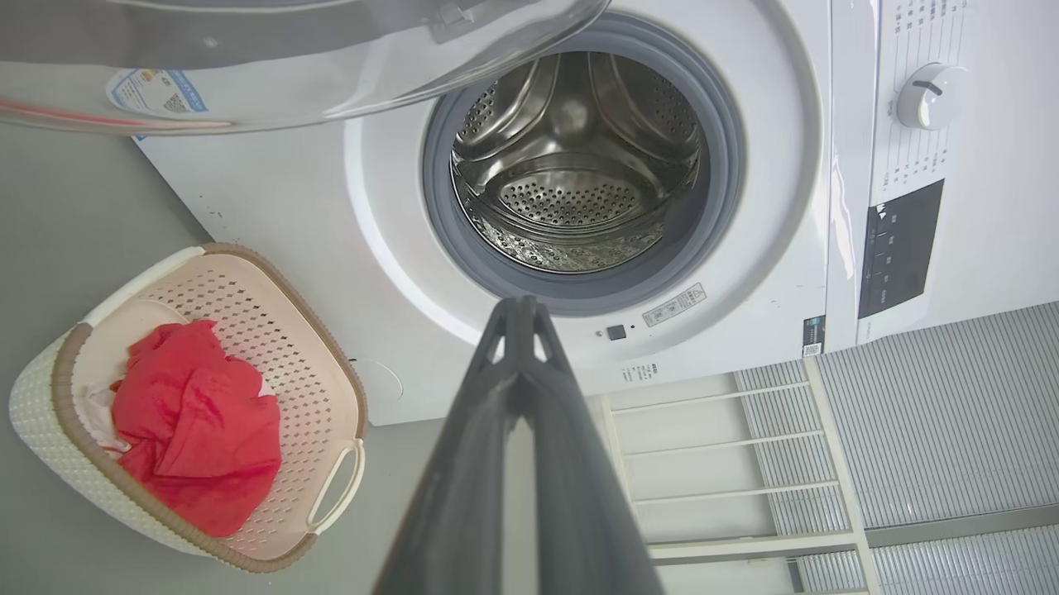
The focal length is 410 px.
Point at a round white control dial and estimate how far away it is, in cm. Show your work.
Pixel: (936, 88)
Edges: (927, 129), (938, 63)
Apparent size = √((938 − 927)² + (129 − 63)²) = 67 px
Physical size ≈ 5.6 cm
Distance from the camera = focal length × physical size / apparent size = 410 × 5.6 / 67 = 34.3 cm
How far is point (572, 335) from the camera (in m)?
0.567
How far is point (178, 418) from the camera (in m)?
0.384
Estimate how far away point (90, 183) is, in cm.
42.7
